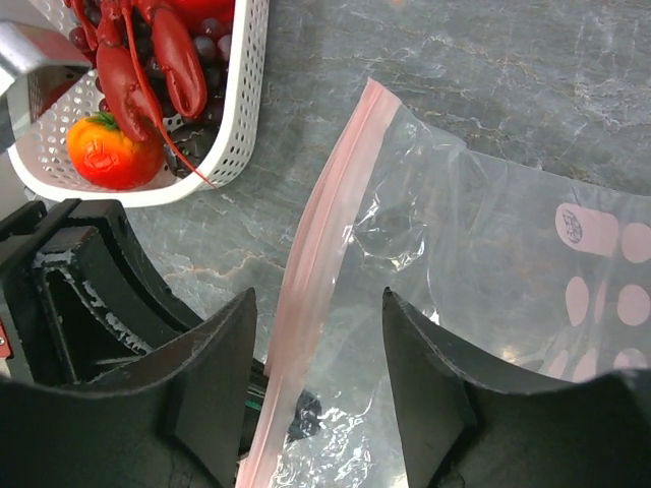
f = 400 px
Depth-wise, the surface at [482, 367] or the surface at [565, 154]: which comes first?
The surface at [482, 367]
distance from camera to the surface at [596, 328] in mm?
~295 millimeters
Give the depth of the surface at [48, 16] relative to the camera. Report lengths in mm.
~383 millimeters
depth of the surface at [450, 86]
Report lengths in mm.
~331 millimeters
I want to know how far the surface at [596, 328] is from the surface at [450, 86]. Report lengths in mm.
~222 millimeters
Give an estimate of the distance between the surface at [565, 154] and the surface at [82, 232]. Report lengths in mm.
~327 millimeters
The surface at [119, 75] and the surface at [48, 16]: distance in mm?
~142 millimeters
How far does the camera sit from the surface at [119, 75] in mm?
~324 millimeters
